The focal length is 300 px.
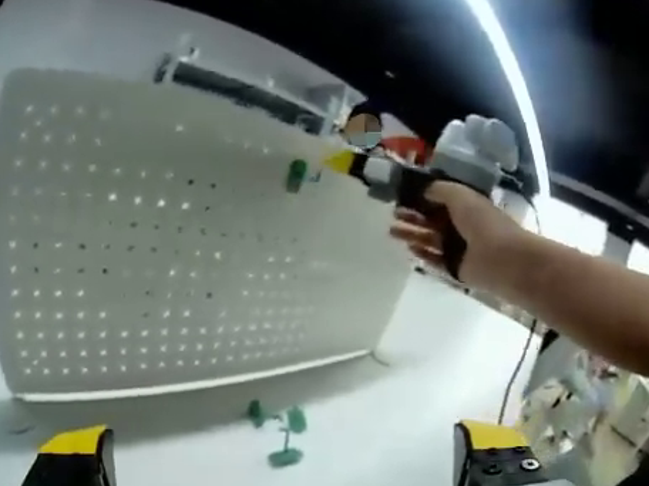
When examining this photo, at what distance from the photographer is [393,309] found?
0.665m

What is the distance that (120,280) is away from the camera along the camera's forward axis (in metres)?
0.260

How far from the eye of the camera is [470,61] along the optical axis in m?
2.418

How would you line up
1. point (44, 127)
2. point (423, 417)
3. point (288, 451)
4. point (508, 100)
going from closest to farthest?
1. point (44, 127)
2. point (288, 451)
3. point (423, 417)
4. point (508, 100)

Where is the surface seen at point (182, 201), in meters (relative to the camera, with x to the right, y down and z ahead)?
(-0.143, -0.047, 0.286)

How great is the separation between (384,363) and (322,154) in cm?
47.6

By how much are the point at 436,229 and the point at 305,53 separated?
339.2 centimetres

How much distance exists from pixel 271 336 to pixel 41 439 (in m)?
0.356

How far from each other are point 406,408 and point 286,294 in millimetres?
311

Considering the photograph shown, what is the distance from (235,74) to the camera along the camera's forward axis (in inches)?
79.32

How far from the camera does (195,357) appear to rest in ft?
1.158

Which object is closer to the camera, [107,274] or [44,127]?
[44,127]

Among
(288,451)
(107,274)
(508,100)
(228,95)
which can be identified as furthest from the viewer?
(508,100)

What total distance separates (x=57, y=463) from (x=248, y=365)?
15.80 inches

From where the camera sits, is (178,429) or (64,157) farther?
(178,429)

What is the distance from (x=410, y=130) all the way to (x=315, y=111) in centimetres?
244.7

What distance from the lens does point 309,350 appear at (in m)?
0.510

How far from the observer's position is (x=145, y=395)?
0.310 metres

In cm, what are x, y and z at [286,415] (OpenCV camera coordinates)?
(-4.9, 24.4, 37.8)

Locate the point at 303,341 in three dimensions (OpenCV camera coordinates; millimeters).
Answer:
(-33, 166, 490)

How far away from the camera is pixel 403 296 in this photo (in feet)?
4.216

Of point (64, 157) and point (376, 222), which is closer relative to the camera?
point (64, 157)

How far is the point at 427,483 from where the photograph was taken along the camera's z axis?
30.5cm
